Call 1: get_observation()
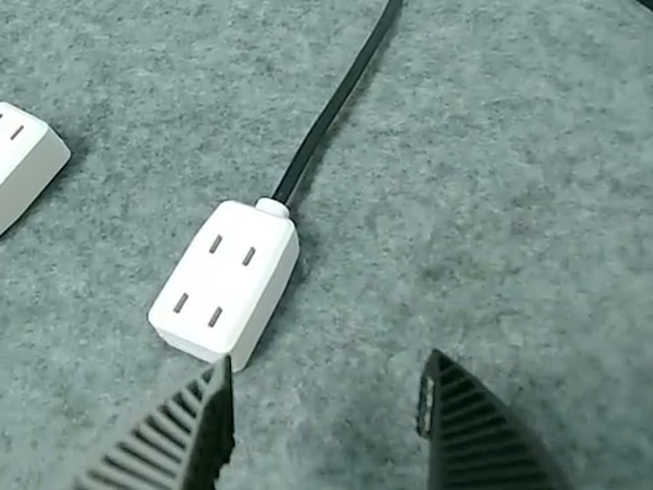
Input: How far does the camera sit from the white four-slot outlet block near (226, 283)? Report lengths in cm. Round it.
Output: I'd estimate 17 cm.
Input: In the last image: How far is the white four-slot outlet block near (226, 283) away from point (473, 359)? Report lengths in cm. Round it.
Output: Approximately 8 cm.
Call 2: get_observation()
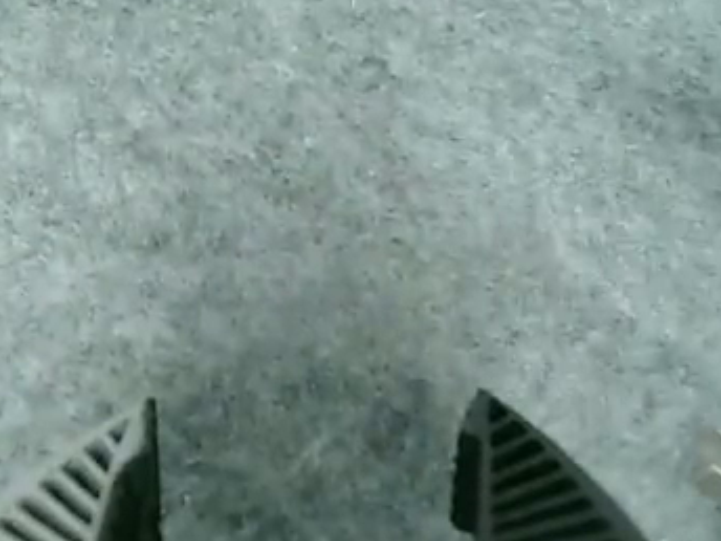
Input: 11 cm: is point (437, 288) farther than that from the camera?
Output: yep
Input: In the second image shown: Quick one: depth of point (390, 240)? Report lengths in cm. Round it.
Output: Close to 18 cm.
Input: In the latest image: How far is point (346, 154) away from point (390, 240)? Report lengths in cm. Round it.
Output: ~2 cm
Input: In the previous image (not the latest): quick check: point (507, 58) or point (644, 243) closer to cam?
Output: Point (644, 243) sits closer.
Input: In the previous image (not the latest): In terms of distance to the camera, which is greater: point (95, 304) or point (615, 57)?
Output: The more distant is point (615, 57).
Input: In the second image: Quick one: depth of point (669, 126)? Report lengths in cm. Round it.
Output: Close to 22 cm.
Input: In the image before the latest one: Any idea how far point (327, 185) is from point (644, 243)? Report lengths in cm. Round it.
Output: Best guess: 10 cm.
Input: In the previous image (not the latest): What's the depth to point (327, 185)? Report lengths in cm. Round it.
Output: Around 20 cm.
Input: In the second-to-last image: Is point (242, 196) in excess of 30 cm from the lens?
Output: nope
